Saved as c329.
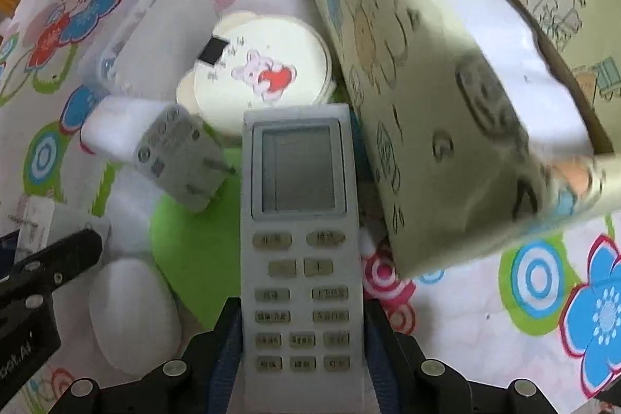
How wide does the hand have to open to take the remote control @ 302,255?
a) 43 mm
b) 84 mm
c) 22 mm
a) 43 mm
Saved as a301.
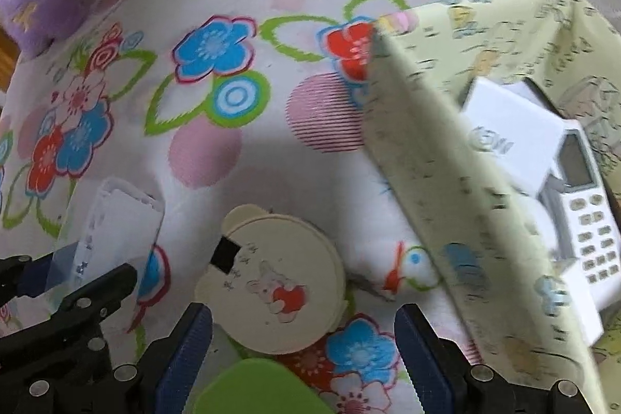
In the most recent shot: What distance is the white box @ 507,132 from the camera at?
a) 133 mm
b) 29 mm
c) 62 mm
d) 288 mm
a) 133 mm
